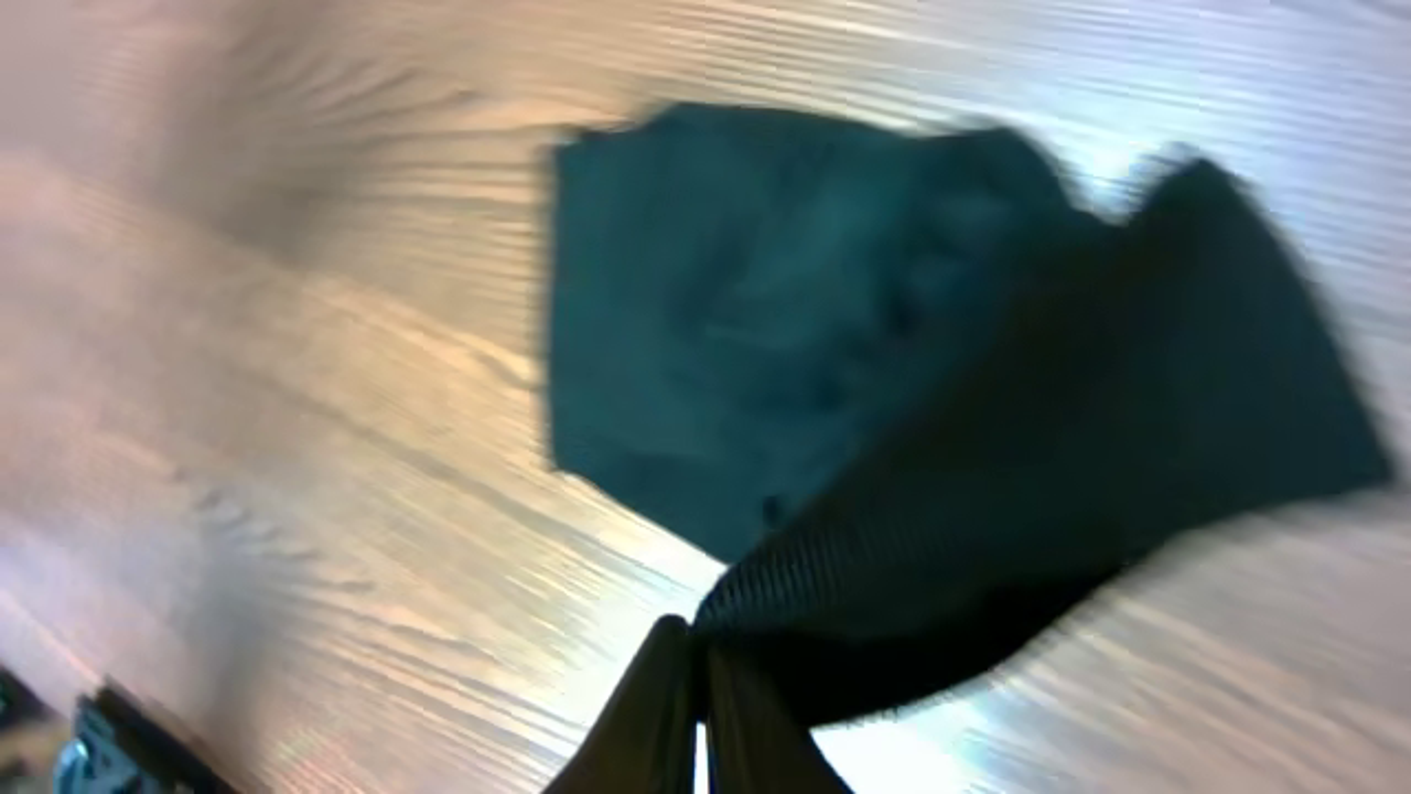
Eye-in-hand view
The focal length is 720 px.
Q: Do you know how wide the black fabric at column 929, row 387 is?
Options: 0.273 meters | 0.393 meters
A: 0.273 meters
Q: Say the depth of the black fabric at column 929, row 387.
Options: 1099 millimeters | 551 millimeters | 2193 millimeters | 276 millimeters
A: 276 millimeters
